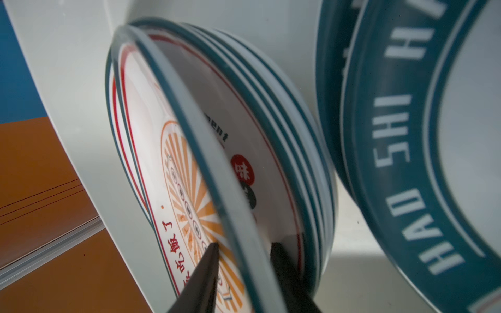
- Q: in the gripper's frame, how should the end effector translate to align with the plate at (421, 132)? Give it in millimetres.
- 63 millimetres right; 66 millimetres up.
- How far away from the viewer does the plate at (421, 132) sit? Give it in millimetres.
- 61 millimetres.
